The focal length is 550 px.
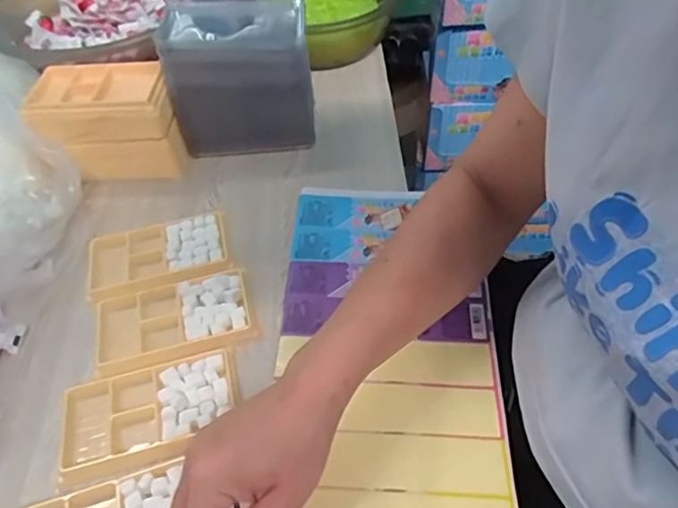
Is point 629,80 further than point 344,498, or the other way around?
point 344,498

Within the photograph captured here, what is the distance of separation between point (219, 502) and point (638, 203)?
0.861 ft

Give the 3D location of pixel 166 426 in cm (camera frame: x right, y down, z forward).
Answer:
(-12.7, 12.7, 40.5)

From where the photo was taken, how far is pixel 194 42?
54.5 cm

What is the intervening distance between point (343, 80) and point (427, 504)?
1.818ft

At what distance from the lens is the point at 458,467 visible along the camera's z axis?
38.0 cm

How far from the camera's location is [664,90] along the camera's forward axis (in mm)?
238

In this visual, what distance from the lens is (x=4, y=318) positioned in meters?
0.484

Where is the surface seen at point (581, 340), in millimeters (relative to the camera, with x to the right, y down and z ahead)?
(164, 58, 372)

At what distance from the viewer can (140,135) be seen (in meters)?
0.560

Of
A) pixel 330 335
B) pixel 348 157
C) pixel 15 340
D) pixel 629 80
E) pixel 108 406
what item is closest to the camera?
pixel 629 80

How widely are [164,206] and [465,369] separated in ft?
1.161

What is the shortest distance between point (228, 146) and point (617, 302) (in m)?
0.453

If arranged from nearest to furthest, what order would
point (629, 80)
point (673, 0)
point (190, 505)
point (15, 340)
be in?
point (673, 0) < point (629, 80) < point (190, 505) < point (15, 340)

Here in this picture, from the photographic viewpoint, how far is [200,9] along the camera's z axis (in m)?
0.568

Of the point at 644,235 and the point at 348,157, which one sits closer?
the point at 644,235

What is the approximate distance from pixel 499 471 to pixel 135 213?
1.401ft

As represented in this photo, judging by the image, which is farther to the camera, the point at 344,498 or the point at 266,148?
the point at 266,148

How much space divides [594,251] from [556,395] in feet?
0.449

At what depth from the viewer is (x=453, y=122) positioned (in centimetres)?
89.7

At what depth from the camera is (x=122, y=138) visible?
1.856 ft

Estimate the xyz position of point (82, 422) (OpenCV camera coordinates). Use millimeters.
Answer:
(-193, 127, 415)

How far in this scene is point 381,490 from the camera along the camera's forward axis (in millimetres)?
370
